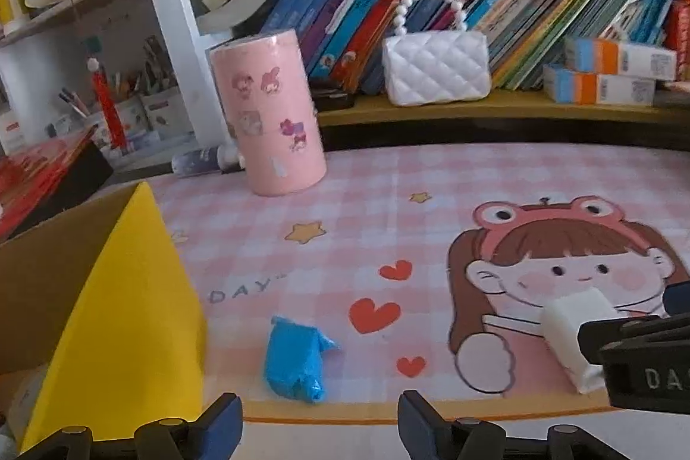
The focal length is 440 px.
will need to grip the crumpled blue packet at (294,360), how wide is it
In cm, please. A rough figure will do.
3 cm.

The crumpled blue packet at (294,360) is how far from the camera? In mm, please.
239 mm.

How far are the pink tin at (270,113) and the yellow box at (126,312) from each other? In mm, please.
278 mm.

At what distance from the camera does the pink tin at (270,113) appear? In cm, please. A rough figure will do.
39 cm.

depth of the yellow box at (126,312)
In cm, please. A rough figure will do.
18 cm.

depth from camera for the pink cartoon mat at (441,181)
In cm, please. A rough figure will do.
41 cm.

